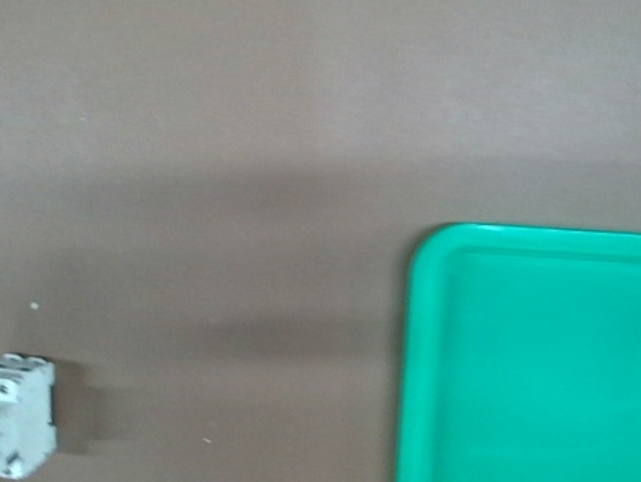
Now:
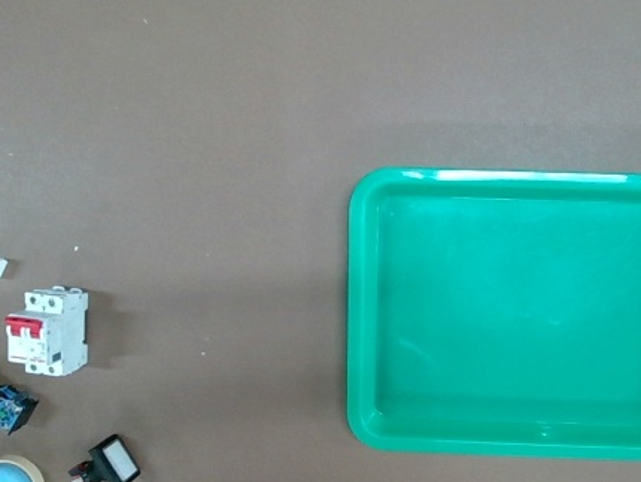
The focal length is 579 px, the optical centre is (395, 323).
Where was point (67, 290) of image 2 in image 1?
[24, 362]
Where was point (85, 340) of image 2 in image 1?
[52, 422]
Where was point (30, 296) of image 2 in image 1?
out of view
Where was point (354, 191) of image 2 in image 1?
[417, 252]
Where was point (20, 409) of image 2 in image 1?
out of view
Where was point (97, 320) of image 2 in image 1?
[67, 396]
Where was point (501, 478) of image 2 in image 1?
out of view
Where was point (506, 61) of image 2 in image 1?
[634, 77]
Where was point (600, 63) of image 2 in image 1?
out of view
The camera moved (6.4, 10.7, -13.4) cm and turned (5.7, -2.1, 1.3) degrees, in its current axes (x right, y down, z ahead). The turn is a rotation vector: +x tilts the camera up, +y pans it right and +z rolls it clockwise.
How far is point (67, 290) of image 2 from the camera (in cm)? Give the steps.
Same point in image 1: (24, 362)
Lens distortion: small
Corrected for the turn = (24, 362) rotated by (-5.7, 2.1, -1.3) degrees = (51, 427)
Disparity in y = 427 − 290 = 137 px
Pixels from centre = 427 − 323 = 104 px
Depth = (focal length × move down − pixels from centre × move ahead) / disparity = (579 × 10.7 − 104 × (-13.4)) / 137 = (6195.3 − (-1393.6)) / 137 = 7588.9 / 137 = 55.4 cm
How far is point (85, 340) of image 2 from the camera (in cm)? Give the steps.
Same point in image 1: (52, 422)
Lens distortion: small
Corrected for the turn = (52, 422) rotated by (-5.7, 2.1, -1.3) degrees = (76, 487)
Disparity in y = 487 − 340 = 147 px
Pixels from centre = 487 − 323 = 164 px
Depth = (focal length × move down − pixels from centre × move ahead) / disparity = (579 × 10.7 − 164 × (-13.4)) / 147 = (6195.3 − (-2197.6)) / 147 = 8392.9 / 147 = 57.1 cm
